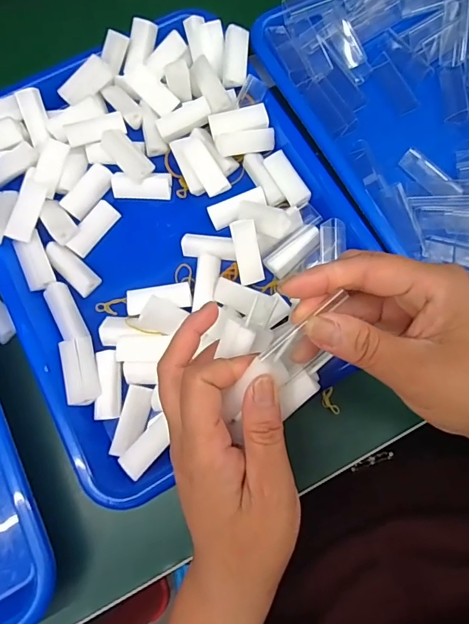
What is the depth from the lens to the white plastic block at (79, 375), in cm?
29.9
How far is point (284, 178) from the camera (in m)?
0.33
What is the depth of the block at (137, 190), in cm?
34.4
